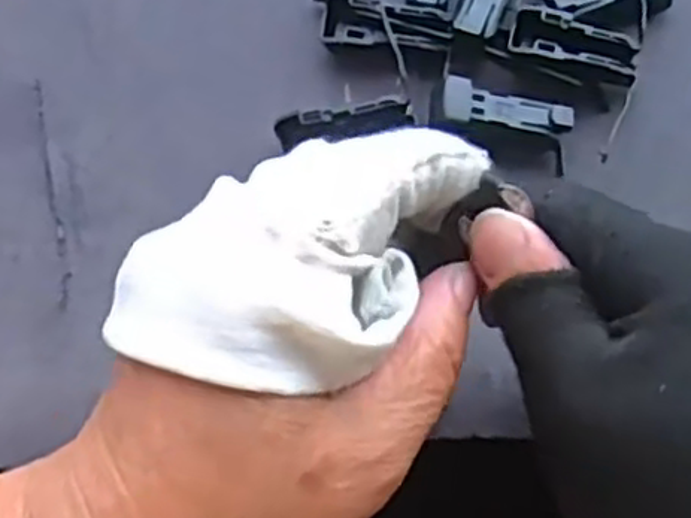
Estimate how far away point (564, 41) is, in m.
0.34
